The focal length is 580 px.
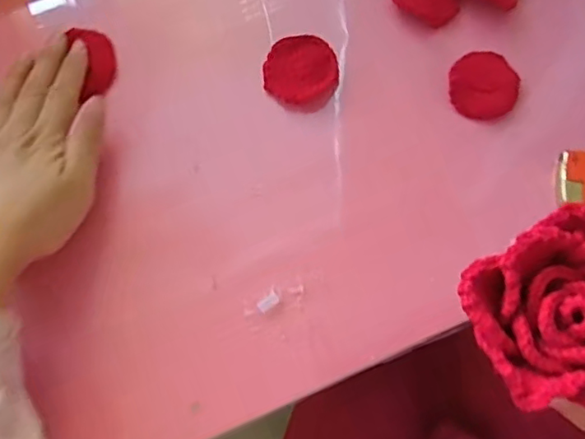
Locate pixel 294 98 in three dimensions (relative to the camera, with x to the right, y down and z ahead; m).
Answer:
(0.003, -0.082, 0.395)

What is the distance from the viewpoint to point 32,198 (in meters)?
0.348

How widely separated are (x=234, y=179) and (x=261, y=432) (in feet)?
1.730

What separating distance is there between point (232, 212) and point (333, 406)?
0.391 meters

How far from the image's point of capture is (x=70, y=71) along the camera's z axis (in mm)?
405

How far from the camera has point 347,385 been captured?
24.74 inches

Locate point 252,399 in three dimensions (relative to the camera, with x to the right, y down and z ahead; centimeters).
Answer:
(-5.8, 27.9, 89.2)

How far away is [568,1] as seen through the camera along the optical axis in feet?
2.581

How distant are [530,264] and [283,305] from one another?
18.1cm

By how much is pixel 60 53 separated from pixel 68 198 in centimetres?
11.2

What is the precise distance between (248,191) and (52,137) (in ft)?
1.816

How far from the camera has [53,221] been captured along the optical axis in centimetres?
35.4

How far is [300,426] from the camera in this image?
618 mm

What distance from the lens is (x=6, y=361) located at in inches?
12.42

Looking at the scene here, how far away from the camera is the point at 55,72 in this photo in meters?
0.401

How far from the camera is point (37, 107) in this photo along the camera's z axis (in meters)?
0.387

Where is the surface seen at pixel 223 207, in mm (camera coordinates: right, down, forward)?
(-103, -17, 909)
